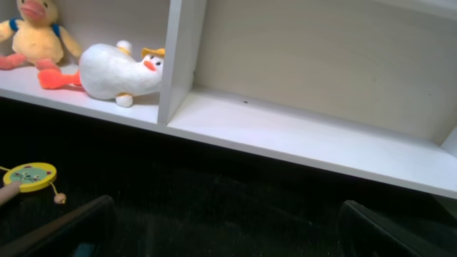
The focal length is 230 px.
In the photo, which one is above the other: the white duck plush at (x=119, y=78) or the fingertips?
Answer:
the white duck plush at (x=119, y=78)
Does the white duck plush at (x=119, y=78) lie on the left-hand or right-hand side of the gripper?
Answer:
left
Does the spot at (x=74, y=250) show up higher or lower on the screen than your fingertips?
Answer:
lower
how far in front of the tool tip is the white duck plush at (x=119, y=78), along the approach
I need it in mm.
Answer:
approx. 231 mm
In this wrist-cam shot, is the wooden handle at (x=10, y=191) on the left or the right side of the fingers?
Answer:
left
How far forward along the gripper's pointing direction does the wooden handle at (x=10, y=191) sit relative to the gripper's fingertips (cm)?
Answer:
approx. 11.7 cm
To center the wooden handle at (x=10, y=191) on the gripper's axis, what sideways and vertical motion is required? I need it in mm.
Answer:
left: 243 mm / down: 108 mm
